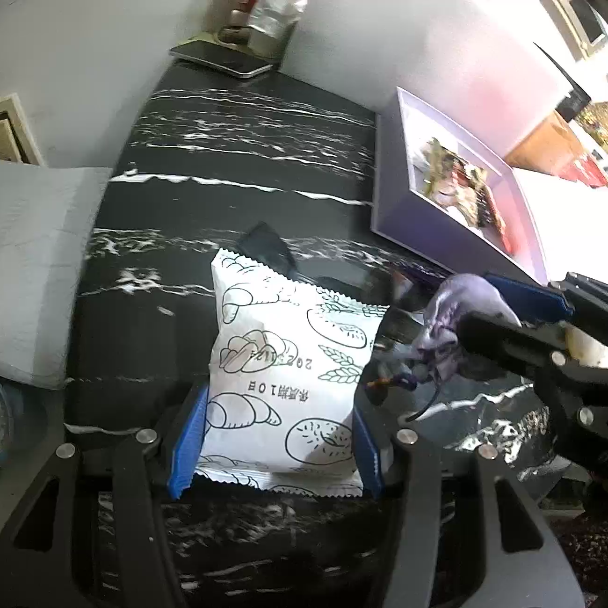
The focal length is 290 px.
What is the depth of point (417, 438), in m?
0.072
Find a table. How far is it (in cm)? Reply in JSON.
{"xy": [234, 187], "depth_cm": 21.5}
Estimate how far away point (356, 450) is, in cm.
8.7
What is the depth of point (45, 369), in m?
0.369
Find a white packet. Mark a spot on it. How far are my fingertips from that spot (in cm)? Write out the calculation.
Where the fingertips would meet: pixel (276, 377), depth ≈ 13.1 cm
White packet: pixel (281, 365), depth ≈ 9.6 cm
Ahead = object depth - fingertip depth = 9.6 - 13.1 = -3.5 cm
Right of the fingertips ≈ 0.2 cm
Down from the fingertips ≈ -1.3 cm
Distance = √(ahead² + right² + down²) = √((-3.5)² + 0.2² + (-1.3)²) = 3.7 cm
